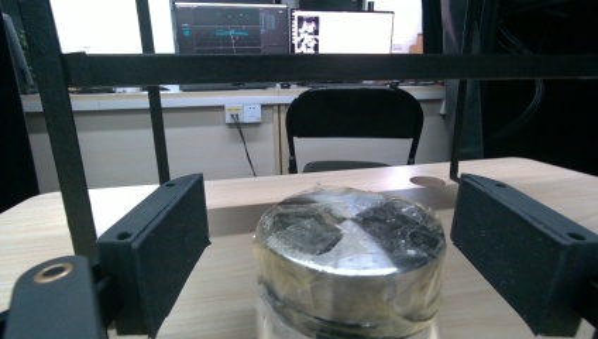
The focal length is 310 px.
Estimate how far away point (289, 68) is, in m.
0.183
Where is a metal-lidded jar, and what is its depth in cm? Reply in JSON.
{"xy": [350, 262], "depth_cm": 7.1}
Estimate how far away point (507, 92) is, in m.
1.326
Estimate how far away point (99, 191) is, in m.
0.466
